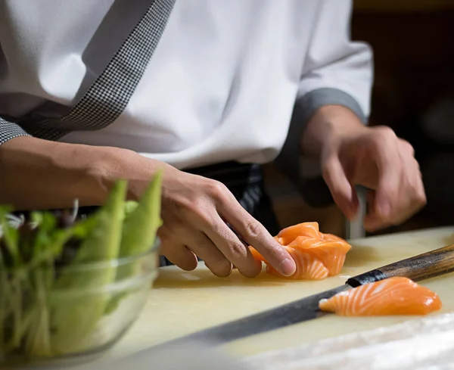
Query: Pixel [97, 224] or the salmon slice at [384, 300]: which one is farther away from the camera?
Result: the salmon slice at [384, 300]
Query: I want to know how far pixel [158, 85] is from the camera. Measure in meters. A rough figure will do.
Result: 0.89 meters
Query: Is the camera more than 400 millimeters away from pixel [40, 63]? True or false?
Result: true
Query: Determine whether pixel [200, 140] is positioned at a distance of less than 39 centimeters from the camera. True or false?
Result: false
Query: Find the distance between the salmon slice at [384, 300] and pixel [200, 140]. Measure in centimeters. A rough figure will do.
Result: 28 centimeters
